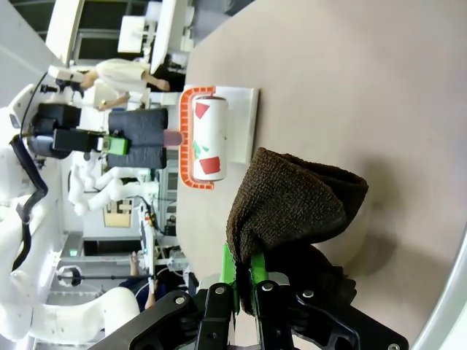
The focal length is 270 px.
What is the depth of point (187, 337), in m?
0.09
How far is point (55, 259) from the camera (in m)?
4.30
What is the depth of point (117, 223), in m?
2.89
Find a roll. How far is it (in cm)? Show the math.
Position in the image: (209, 109)
Opposite edges: (210, 96), (210, 180)
Size in the image = 180 - 96 = 84 px
True size ~ 10.6 cm
Distance from the camera = focal length * true size / size in the image = 270 * 10.6 / 84 = 34.1 cm
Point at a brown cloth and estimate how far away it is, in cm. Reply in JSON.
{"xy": [294, 203], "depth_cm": 12.1}
